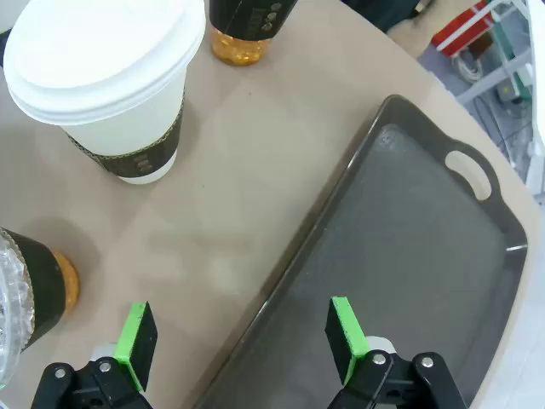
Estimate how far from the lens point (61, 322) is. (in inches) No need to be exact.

I'd estimate 8 in.

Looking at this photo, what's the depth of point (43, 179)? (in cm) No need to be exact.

The camera is 21 cm from point (43, 179).

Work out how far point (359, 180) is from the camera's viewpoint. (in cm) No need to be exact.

Looks like 28 cm.

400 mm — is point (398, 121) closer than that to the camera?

yes

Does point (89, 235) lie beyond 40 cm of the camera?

no

